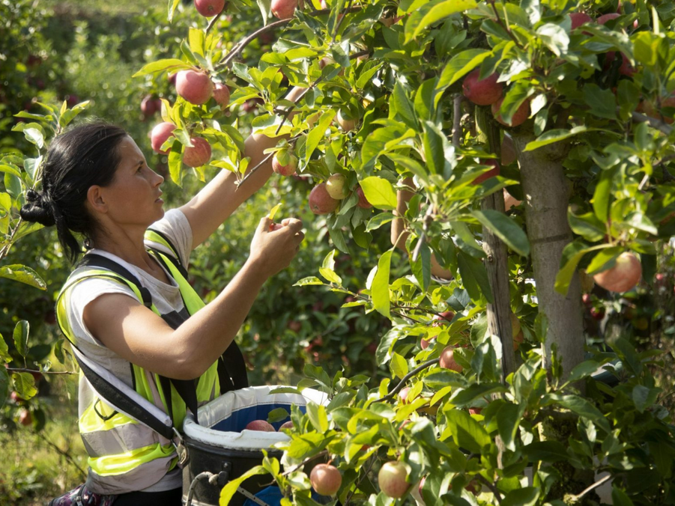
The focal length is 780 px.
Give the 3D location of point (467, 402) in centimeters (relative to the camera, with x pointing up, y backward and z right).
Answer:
(-21, -110, 18)

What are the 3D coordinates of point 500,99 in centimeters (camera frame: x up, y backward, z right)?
(23, -115, 24)

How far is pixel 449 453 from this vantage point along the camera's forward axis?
1.07 m

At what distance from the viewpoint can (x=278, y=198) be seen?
12.7 ft

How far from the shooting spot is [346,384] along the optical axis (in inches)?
57.1

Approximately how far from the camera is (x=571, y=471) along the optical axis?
1286mm

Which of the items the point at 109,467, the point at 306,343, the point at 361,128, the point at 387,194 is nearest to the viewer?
the point at 387,194

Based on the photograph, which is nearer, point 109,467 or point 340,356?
point 109,467

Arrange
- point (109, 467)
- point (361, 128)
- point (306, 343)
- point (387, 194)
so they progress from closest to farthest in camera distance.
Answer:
point (387, 194), point (361, 128), point (109, 467), point (306, 343)

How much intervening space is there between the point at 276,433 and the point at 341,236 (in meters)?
0.40

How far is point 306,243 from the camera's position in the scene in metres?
3.60

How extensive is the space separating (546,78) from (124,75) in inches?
318

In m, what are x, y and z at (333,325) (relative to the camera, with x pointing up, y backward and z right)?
(-0.32, -3.40, -0.02)

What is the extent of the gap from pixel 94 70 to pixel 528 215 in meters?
7.85

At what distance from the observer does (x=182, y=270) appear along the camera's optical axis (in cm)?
202

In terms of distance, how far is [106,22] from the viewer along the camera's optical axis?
36.9 feet

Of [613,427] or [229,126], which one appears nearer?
[613,427]

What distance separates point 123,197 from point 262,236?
0.42 metres

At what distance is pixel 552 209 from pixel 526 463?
0.39 meters

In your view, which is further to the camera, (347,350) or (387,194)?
(347,350)

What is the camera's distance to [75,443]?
4201 millimetres

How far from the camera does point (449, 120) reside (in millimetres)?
1348

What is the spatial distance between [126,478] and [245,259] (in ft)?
7.49
